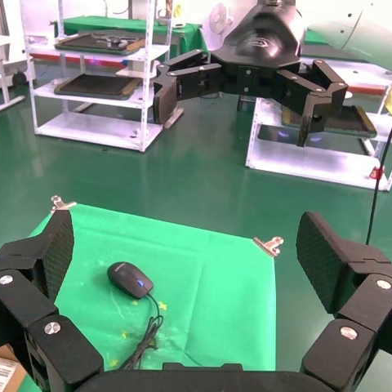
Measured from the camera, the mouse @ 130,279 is 69.7 centimetres away.
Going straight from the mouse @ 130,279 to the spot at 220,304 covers 18.4 centimetres.
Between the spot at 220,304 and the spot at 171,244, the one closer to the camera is the spot at 220,304.
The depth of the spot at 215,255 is 83.1 centimetres.
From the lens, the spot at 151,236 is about 86.1 centimetres away.
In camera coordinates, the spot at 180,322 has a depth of 66.5 centimetres.
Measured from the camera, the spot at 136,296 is 69.0 centimetres away.
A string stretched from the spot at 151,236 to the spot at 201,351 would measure 32.0 centimetres.
